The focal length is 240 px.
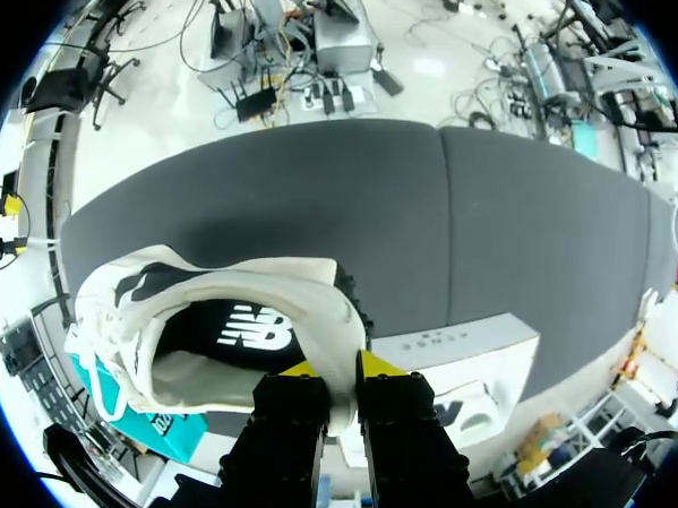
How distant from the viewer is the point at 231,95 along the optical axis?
0.910m

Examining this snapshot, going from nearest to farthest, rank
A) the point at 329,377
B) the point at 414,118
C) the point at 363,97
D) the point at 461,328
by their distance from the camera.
the point at 329,377
the point at 461,328
the point at 363,97
the point at 414,118

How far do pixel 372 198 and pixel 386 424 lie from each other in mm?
331

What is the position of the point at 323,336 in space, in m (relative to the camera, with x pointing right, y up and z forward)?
(-0.008, -0.039, 0.108)

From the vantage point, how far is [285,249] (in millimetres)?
379

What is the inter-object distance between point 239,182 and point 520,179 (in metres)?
0.510

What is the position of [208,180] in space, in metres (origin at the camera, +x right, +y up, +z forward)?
(-0.228, 0.130, 0.360)

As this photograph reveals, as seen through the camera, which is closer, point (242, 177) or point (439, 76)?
point (242, 177)

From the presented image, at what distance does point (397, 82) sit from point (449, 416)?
1.350 meters

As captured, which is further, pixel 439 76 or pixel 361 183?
pixel 439 76

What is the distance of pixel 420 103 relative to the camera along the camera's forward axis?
3.286ft

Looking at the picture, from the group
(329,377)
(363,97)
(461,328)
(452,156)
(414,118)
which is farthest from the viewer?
(414,118)

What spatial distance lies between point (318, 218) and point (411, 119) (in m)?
0.978

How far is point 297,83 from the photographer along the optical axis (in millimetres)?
892

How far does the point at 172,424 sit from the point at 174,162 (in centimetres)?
57.0

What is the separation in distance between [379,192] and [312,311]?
28.5 cm

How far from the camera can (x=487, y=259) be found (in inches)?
14.67

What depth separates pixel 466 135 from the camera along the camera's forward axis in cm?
33.7

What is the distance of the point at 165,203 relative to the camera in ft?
1.207

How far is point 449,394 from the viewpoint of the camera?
409 mm

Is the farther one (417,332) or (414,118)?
(414,118)

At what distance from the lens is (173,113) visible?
1.010 m

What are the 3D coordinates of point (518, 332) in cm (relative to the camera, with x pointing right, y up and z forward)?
(32.1, -13.7, 32.2)
